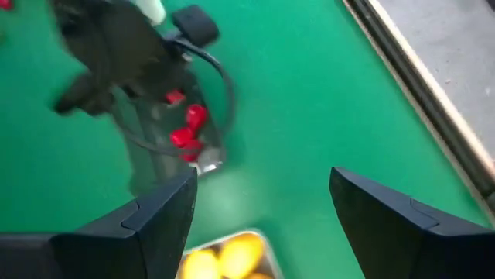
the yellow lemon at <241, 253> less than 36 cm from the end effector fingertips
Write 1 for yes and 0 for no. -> 1
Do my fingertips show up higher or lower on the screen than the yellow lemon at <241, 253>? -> higher
